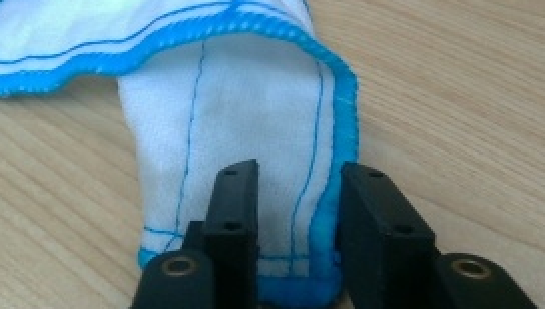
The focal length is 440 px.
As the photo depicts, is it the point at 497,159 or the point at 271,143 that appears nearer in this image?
the point at 271,143

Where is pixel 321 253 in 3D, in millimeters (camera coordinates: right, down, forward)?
(10, 21, 91)

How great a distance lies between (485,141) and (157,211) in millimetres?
96

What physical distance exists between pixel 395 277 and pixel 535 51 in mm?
117

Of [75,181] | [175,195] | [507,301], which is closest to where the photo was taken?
[507,301]

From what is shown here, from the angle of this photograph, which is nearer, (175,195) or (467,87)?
(175,195)

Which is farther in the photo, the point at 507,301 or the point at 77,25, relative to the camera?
the point at 77,25

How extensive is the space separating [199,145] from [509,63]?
108 mm

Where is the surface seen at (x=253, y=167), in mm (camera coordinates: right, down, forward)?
(-4, 3, 95)

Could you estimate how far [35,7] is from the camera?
147 mm

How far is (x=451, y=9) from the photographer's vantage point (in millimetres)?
160

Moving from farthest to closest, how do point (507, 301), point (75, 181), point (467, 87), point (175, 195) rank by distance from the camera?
1. point (467, 87)
2. point (75, 181)
3. point (175, 195)
4. point (507, 301)

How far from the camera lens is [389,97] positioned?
0.138 m

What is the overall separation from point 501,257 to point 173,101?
0.304ft

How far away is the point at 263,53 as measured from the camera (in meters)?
0.116

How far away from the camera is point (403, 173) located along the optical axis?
4.89 inches

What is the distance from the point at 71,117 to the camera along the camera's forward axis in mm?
132

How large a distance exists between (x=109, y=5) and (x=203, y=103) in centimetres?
6.2

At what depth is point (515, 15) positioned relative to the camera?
15.9 centimetres

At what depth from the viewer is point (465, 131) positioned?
13.2cm

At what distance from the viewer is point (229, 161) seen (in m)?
0.102

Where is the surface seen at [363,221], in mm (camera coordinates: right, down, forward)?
(17, 12, 80)

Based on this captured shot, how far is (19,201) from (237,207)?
0.242 feet
